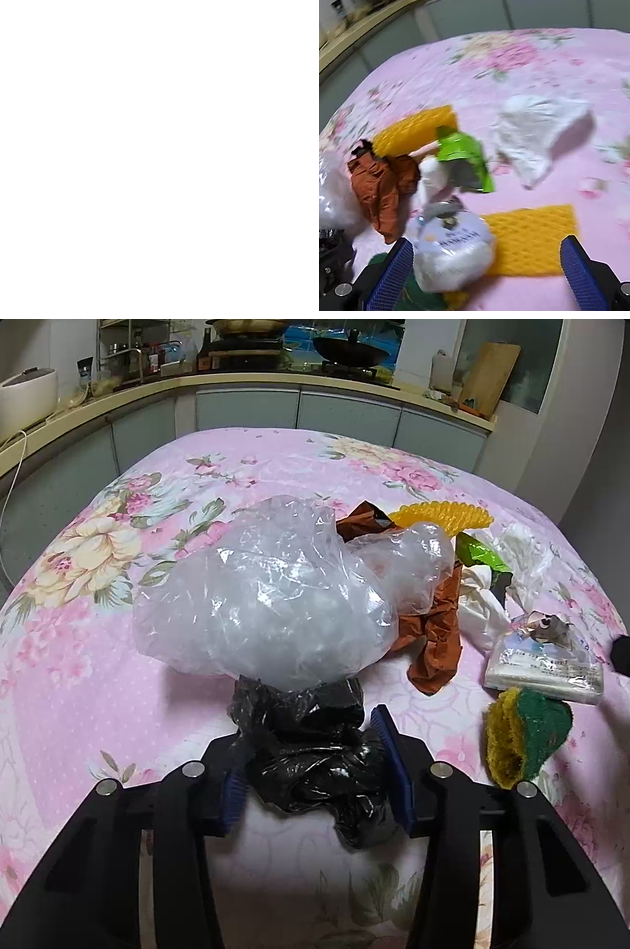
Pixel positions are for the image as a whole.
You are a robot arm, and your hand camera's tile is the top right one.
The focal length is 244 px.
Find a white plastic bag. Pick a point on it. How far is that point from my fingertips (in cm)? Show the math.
Where the fingertips would meet: pixel (488, 246), depth ~ 12.9 cm
White plastic bag: pixel (536, 138), depth ~ 19.7 cm
Ahead = object depth - fingertip depth = 19.7 - 12.9 = 6.8 cm
Right of the fingertips ~ 4.1 cm
Down from the fingertips ~ -7.1 cm
Distance = sqrt(ahead**2 + right**2 + down**2) = sqrt(6.8**2 + 4.1**2 + (-7.1)**2) = 10.7 cm
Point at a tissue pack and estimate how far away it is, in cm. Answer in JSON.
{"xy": [454, 252], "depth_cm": 13.1}
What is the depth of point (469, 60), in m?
0.355
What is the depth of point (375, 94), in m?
0.387
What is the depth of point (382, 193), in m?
0.194
